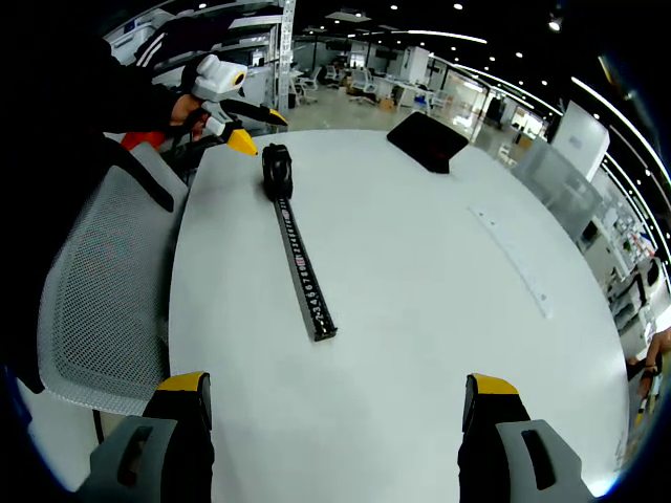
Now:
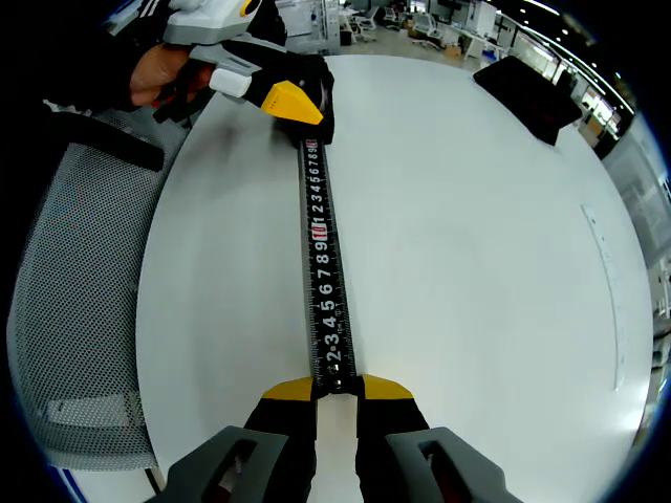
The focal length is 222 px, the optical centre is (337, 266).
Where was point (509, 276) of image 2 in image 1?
[396, 248]
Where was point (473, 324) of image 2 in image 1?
[376, 271]
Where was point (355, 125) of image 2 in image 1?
[303, 183]
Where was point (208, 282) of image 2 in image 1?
[227, 265]
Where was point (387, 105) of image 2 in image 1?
[321, 169]
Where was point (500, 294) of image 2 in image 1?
[391, 257]
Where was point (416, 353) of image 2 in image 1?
[345, 285]
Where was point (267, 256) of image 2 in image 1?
[262, 249]
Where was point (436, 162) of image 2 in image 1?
[349, 200]
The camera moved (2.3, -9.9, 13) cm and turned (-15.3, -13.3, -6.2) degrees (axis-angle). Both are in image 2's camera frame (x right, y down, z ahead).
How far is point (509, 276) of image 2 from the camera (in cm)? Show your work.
Same point in image 1: (396, 248)
Lens distortion: too large to triangulate
Estimated depth ≈ 13.9 cm
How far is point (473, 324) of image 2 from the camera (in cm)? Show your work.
Same point in image 1: (376, 271)
Lens distortion: too large to triangulate
Estimated depth ≈ 13.0 cm
